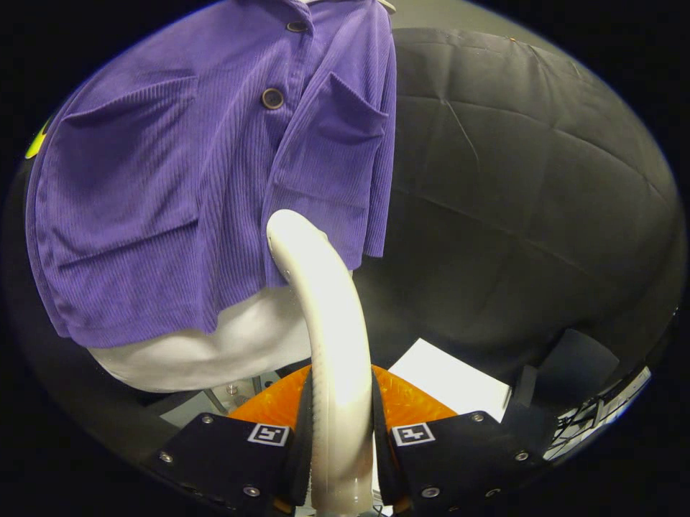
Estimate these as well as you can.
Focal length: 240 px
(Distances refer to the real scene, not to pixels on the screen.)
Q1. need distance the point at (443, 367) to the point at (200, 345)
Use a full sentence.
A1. Taking depth into account, the point at (443, 367) and the point at (200, 345) are 56.7 cm apart.

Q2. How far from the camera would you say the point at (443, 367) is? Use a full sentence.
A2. The point at (443, 367) appears at a camera distance of 51.0 cm.

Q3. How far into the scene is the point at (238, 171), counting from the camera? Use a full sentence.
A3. From the lens, the point at (238, 171) is about 13.9 cm away.

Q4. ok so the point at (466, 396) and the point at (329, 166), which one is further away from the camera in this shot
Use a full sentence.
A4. Of the pair the point at (466, 396) and the point at (329, 166), the one farther out is the point at (466, 396).

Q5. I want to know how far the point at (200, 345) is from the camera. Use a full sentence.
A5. The estimated depth of the point at (200, 345) from the camera is 16.7 cm.

